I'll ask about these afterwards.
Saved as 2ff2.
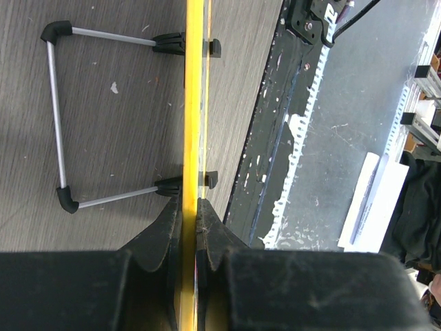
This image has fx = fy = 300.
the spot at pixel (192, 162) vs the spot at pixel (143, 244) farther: The spot at pixel (192, 162)
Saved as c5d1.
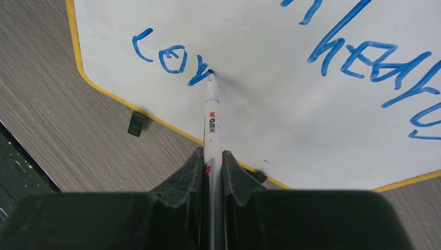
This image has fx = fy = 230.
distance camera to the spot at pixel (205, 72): 16.9 cm
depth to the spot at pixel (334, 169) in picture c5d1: 20.7 cm
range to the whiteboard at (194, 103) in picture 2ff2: 10.8 cm
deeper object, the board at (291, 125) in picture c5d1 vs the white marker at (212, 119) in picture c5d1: The board
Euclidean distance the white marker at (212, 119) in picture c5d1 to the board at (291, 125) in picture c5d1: 8.1 cm
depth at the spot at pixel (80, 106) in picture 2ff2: 25.0 cm
